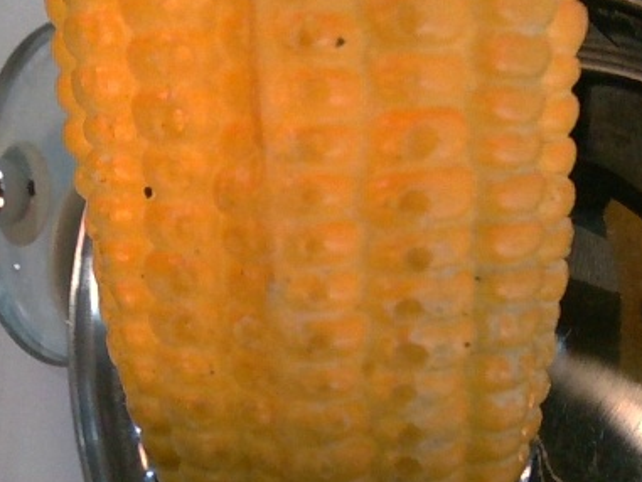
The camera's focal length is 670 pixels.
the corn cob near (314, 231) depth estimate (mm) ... 55
